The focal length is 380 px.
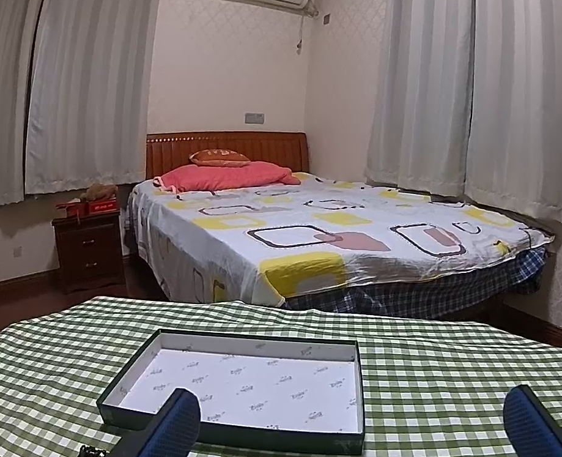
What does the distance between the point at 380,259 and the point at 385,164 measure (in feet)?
4.982

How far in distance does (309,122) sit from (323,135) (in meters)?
0.249

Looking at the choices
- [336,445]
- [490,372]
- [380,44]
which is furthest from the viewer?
[380,44]

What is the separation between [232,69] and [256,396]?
2.852 m

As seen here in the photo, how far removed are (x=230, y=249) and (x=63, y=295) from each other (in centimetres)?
175.0

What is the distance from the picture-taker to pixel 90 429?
383 mm

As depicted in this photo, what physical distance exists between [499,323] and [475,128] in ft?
3.435

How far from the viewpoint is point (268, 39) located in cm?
291.5

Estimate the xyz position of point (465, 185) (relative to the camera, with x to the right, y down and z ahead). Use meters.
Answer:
(0.978, -0.262, 1.844)

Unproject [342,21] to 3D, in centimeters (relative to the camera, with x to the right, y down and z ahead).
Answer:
(41.4, -171.3, 271.5)

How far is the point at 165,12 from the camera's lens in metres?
2.441

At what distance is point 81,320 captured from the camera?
0.690 m

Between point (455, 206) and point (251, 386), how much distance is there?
160.1 cm

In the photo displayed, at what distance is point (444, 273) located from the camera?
107.6 centimetres

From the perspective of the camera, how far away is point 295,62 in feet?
10.115

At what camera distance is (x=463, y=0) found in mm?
1645

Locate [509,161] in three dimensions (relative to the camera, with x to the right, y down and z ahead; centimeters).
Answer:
(106.7, -36.4, 154.0)

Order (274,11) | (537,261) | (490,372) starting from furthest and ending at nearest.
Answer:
(274,11) → (537,261) → (490,372)

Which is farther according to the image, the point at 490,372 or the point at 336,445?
the point at 490,372

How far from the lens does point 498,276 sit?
49.42 inches

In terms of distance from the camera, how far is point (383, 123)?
7.504ft

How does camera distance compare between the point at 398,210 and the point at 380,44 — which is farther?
the point at 380,44

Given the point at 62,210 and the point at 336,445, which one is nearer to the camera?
the point at 336,445
